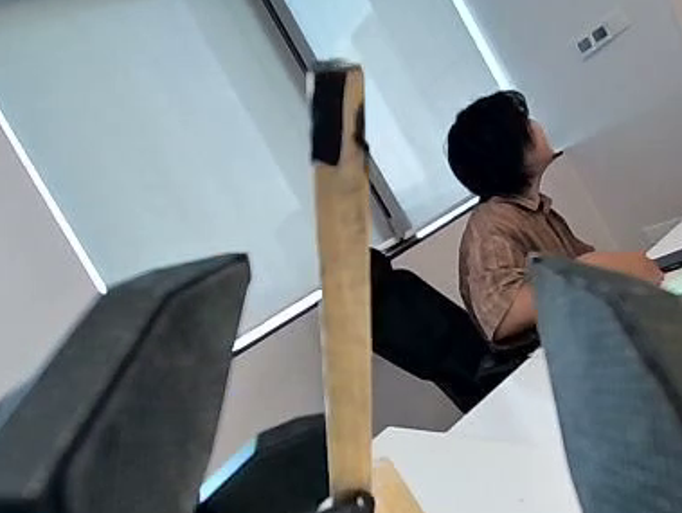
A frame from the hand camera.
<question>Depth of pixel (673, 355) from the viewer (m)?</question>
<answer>Roughly 0.061 metres from the viewpoint.</answer>
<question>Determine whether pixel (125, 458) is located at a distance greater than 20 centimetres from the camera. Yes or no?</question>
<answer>no</answer>
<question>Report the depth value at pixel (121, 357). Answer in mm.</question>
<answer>65 millimetres.</answer>
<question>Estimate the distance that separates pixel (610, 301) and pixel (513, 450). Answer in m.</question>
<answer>They're about 0.687 metres apart.</answer>
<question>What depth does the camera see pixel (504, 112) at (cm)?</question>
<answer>Its depth is about 125.7 centimetres.</answer>
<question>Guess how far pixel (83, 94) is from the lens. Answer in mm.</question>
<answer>Approximately 1910 millimetres.</answer>
